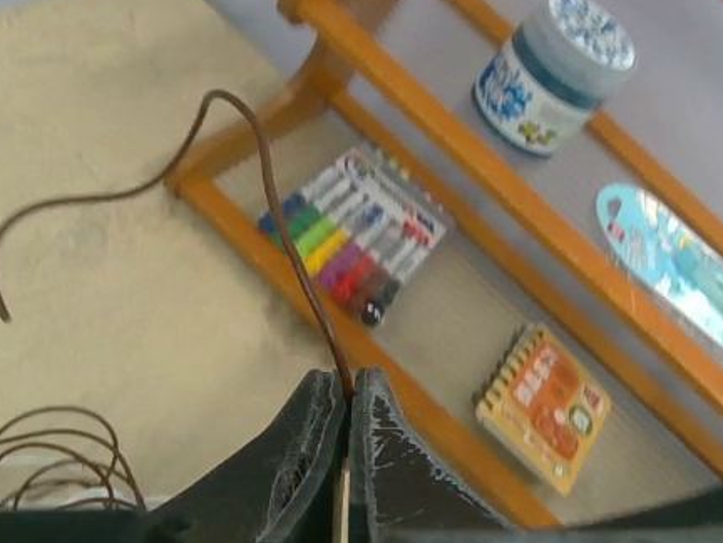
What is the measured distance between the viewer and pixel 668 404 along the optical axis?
55.6 cm

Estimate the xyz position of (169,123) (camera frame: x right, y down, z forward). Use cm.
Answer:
(-13.6, -10.5, 51.4)

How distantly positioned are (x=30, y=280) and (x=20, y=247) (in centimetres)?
2.3

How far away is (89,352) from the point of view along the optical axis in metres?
0.40

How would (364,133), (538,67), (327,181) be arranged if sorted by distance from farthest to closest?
(364,133)
(327,181)
(538,67)

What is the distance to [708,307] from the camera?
16.00 inches

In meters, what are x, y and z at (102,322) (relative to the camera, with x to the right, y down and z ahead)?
(-0.146, 0.029, 0.412)

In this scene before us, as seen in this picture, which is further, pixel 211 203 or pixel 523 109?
pixel 211 203

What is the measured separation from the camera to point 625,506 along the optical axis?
0.49 meters

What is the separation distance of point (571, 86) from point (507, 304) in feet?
0.71

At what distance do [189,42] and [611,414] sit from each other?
0.43 m

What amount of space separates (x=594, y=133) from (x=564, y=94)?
0.10 meters

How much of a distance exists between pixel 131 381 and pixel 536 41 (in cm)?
28.5

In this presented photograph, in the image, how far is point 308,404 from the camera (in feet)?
0.39

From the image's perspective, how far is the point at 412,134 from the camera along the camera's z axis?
1.921ft

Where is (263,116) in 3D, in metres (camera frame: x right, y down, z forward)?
(-0.067, -0.107, 0.500)

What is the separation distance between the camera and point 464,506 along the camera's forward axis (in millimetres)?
76

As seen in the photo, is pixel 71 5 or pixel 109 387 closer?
pixel 109 387

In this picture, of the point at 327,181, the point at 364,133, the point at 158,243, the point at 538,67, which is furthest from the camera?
the point at 364,133

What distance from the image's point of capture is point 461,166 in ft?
1.25

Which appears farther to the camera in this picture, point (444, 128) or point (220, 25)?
point (220, 25)

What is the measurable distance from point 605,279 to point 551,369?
0.495ft

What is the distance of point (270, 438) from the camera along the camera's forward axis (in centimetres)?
10.3
